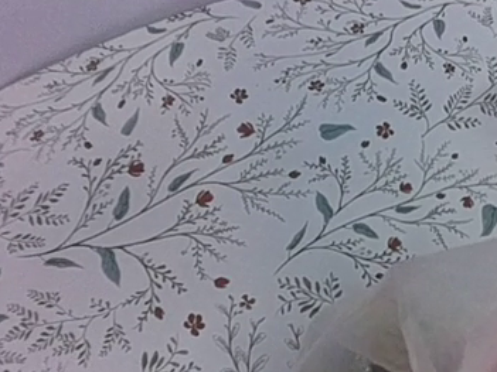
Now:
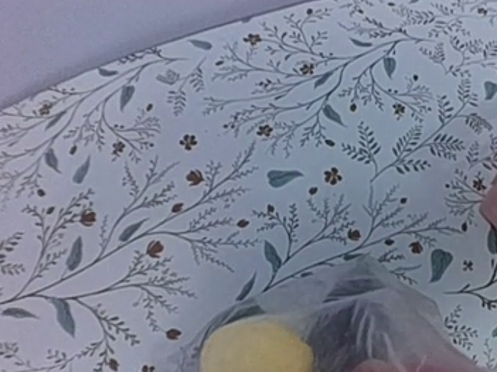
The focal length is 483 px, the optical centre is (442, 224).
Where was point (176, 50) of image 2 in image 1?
[225, 9]
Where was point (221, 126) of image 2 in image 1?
[272, 81]
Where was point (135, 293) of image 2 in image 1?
[183, 242]
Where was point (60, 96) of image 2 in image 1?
[107, 53]
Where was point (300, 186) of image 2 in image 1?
[352, 139]
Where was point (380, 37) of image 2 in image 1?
[429, 0]
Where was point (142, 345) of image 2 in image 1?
[189, 294]
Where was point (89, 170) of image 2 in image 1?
[138, 123]
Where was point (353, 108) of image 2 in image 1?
[404, 66]
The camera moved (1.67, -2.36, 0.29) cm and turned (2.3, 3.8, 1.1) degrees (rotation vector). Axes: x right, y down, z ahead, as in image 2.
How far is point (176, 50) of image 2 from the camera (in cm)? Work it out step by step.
In image 1: (225, 9)
Lens distortion: too large to triangulate
Estimated depth ≈ 43.8 cm
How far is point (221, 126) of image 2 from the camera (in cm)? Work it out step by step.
In image 1: (272, 81)
Lens distortion: too large to triangulate
Estimated depth ≈ 41.8 cm
